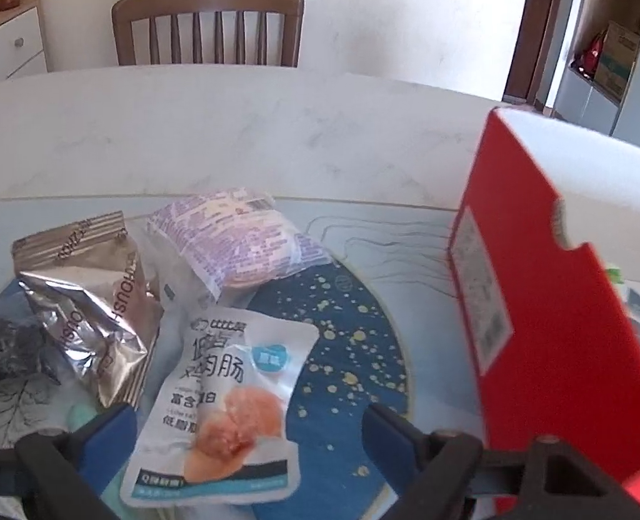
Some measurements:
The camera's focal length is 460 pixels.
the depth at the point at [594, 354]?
139mm
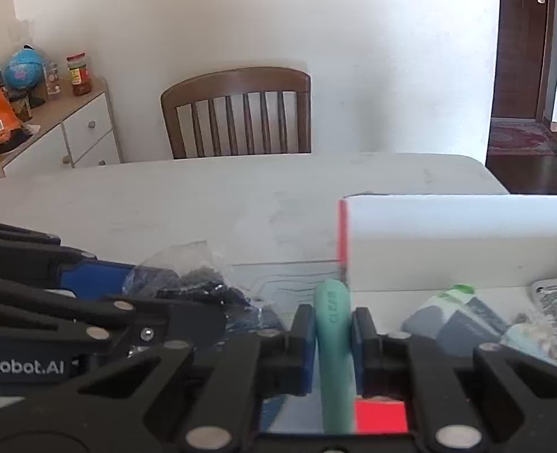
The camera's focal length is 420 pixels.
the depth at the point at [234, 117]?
1305mm
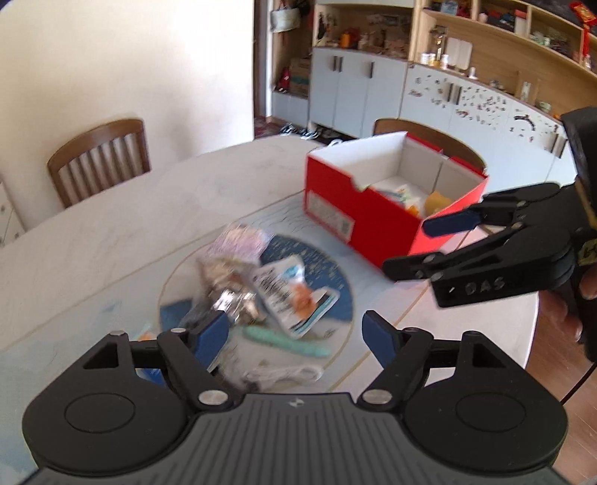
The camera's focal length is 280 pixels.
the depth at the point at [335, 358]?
285mm
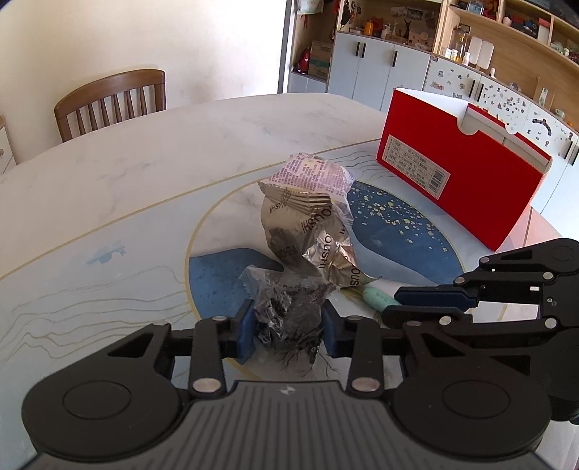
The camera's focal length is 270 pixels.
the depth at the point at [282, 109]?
476mm
